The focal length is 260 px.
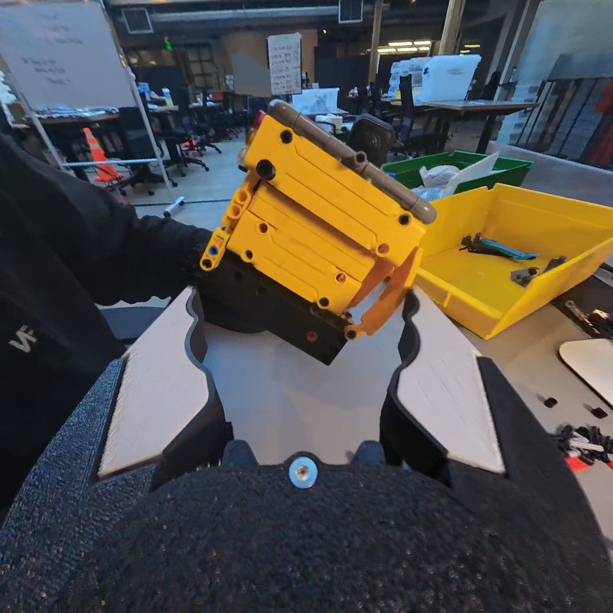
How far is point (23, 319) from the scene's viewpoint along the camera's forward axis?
22.1 centimetres

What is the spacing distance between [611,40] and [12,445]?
6037 mm

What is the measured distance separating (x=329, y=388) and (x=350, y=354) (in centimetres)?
5.5

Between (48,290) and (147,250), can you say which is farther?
(147,250)

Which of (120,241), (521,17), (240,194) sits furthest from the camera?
(521,17)

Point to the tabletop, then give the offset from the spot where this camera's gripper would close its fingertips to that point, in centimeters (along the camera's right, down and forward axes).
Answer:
(298, 397), offset (-0.8, 11.3, 12.4)

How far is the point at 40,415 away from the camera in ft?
0.698

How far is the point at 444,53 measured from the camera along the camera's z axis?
422.2 centimetres

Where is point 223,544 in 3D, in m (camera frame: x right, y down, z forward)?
(-0.014, 0.039, 0.042)

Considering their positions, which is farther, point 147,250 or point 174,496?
point 147,250

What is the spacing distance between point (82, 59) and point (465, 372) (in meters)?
3.287

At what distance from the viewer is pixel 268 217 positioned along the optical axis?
0.420 feet

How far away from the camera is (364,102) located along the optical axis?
4508 mm

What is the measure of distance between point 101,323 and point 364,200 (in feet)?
1.149

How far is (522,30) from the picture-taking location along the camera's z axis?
420.0 cm

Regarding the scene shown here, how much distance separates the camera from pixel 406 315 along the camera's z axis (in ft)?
0.385

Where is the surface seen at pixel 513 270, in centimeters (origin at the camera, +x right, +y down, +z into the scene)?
(33.1, -5.7, 41.2)

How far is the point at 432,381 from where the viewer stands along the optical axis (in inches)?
3.00
